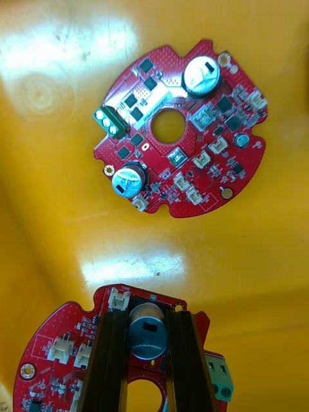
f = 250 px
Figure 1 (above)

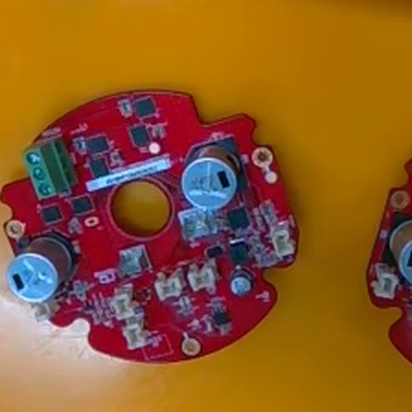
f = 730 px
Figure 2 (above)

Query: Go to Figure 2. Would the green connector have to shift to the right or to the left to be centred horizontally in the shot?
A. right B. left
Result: A
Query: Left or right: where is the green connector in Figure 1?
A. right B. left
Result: B
